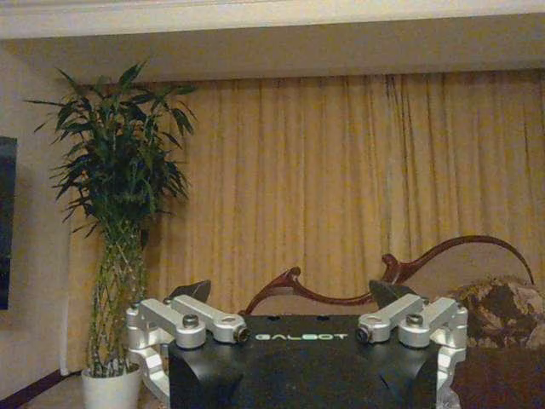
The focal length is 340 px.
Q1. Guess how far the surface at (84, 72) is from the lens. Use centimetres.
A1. ~246.4 centimetres.

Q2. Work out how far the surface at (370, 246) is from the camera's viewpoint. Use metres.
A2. ~2.490 metres.

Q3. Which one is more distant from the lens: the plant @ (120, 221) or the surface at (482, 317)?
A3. The plant @ (120, 221).

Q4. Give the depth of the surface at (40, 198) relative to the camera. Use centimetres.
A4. ~238.2 centimetres.

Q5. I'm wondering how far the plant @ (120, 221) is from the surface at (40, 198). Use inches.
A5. ~36.7 inches.

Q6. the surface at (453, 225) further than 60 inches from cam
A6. Yes.

